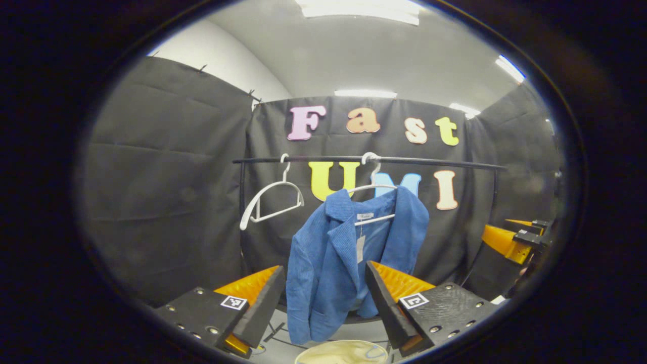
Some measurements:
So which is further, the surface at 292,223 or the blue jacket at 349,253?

the surface at 292,223

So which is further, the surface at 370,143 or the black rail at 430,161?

the surface at 370,143

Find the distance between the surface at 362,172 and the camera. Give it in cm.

102.0 cm

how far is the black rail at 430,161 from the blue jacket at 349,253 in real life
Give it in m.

0.345 m

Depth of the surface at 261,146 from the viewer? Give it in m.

1.114 m

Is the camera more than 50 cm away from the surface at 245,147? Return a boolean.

true

